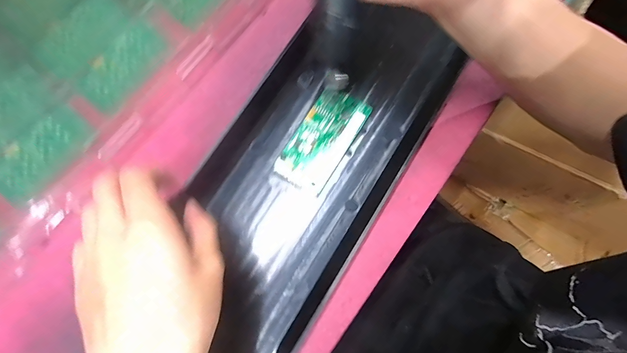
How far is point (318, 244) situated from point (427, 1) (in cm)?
19.5

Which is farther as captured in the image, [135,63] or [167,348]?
[135,63]

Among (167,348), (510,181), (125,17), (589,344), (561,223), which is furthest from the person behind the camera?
(561,223)

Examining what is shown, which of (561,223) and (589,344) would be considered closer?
(589,344)

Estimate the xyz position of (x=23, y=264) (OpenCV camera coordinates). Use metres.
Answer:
(-0.247, 0.075, 0.280)

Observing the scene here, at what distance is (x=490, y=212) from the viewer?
0.827 metres

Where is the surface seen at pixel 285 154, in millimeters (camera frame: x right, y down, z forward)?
(-25, -19, 293)

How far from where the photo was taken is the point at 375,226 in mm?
284

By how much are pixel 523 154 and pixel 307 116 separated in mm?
474

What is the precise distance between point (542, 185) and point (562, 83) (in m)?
0.467

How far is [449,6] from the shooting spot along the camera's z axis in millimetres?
207

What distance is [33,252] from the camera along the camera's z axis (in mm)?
281

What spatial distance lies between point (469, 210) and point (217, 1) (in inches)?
30.43

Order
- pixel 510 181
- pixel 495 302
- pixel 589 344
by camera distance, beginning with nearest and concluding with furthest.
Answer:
pixel 589 344 < pixel 495 302 < pixel 510 181

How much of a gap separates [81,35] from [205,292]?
0.297 metres

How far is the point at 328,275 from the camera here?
27.3 centimetres

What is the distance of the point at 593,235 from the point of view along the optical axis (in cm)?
75.0

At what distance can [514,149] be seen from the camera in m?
0.584

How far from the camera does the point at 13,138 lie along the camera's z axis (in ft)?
0.986

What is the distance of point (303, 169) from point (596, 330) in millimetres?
274

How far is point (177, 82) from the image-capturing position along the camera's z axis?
0.316m

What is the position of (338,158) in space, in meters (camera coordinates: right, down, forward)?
(0.022, -0.016, 0.294)

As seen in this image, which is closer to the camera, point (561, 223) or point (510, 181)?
point (510, 181)
